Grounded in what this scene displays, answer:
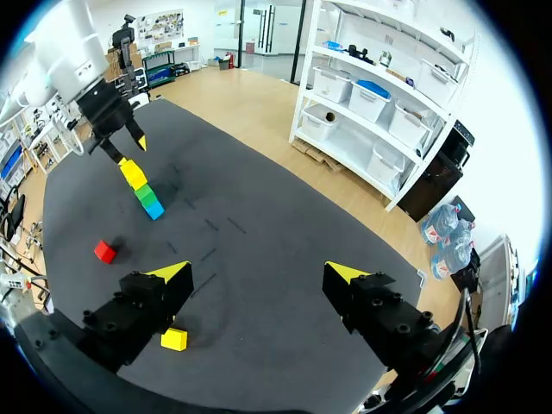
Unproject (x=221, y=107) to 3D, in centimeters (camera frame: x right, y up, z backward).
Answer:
(-54.7, 117.4, -202.2)

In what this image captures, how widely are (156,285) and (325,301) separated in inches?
10.66

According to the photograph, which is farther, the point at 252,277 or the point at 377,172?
the point at 377,172

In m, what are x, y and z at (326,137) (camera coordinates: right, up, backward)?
(0.541, 0.561, -1.477)

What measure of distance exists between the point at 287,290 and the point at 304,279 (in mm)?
34

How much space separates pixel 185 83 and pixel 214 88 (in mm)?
767

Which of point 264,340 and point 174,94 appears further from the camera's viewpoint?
point 174,94

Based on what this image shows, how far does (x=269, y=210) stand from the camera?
35.2 centimetres

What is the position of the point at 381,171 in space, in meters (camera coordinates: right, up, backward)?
(0.923, 0.238, -1.219)

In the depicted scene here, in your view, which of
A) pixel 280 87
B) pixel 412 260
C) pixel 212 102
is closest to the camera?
pixel 412 260

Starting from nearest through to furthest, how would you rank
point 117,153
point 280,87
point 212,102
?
point 117,153 < point 212,102 < point 280,87

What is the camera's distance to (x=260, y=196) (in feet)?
1.215

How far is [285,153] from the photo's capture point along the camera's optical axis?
157.5 cm

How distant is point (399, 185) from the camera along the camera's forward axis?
4.126 feet

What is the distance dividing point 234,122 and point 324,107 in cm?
95.1

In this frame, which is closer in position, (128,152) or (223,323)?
(223,323)

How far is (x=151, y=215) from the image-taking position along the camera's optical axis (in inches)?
11.90

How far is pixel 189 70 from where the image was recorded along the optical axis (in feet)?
9.291

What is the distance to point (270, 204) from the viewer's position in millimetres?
360

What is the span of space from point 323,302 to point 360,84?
4.317ft

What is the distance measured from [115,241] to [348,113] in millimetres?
1419

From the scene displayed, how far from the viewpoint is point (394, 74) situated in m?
0.758

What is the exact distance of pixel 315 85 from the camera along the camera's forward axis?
3.822 ft
